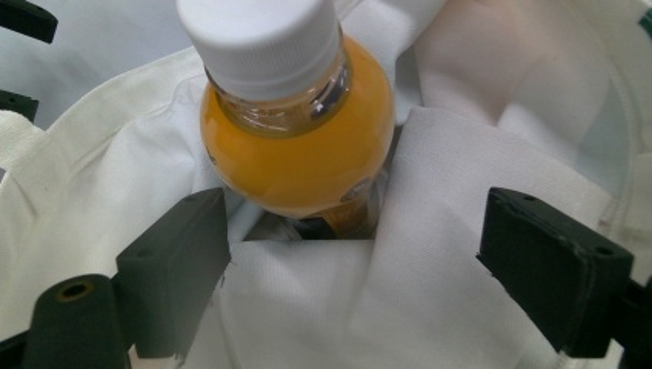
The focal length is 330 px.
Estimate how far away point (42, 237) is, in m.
0.142
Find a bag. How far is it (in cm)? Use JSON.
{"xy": [518, 74], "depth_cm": 15.0}
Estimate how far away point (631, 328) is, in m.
0.061
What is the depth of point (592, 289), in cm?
6.3
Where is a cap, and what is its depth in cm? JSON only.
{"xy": [265, 42], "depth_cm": 5.7}
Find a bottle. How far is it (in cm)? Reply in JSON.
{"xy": [297, 113], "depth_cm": 7.7}
